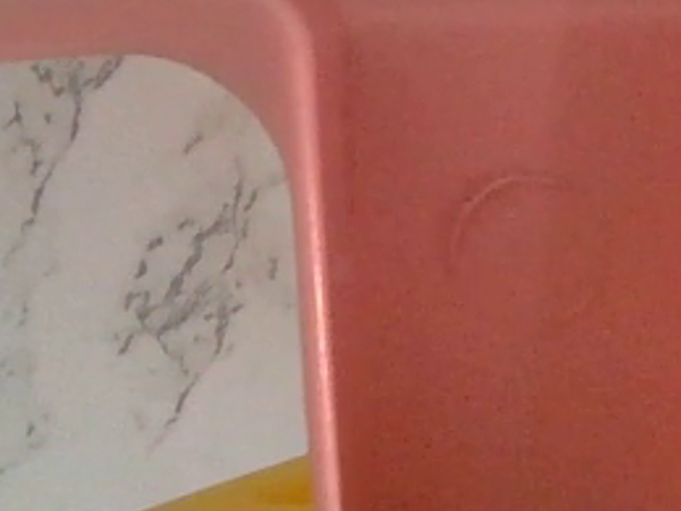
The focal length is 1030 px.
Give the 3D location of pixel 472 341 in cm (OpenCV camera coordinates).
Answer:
(0.8, 0.5, 6.3)

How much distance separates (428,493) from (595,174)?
0.076ft

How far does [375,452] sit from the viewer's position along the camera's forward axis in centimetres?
6.6

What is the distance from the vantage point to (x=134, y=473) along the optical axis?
15.1 cm

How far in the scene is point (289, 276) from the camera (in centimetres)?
13.0

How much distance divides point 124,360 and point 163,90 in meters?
0.039

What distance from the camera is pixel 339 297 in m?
0.063

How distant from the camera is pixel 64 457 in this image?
0.151 metres

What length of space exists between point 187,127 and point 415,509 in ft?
0.215

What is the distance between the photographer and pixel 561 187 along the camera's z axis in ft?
0.192

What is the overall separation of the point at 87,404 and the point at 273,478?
0.210ft

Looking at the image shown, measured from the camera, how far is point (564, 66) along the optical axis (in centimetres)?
5.7

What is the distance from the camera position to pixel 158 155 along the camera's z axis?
0.123m

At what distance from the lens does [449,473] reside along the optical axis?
0.066 metres

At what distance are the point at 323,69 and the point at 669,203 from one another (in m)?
0.021

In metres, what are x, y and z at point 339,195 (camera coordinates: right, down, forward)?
(0.000, -0.004, 0.061)

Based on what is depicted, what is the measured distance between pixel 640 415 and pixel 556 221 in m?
0.014

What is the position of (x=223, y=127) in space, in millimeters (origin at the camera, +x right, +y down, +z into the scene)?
(-13, -15, 120)
